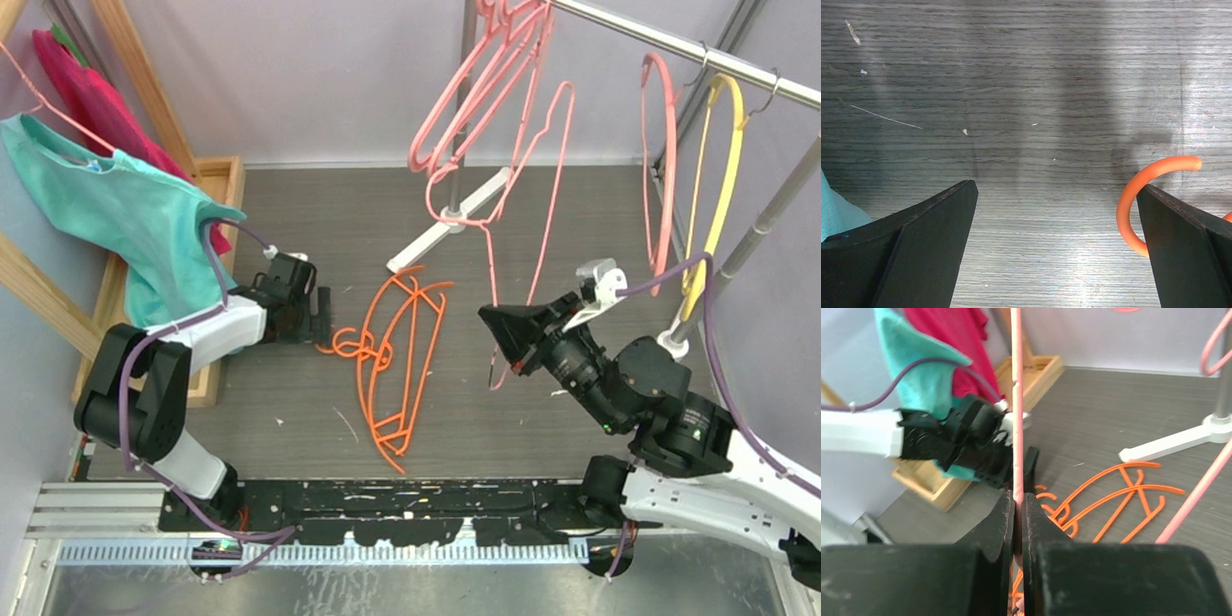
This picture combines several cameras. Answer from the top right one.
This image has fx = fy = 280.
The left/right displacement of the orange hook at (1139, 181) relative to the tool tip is 0.04 m right.
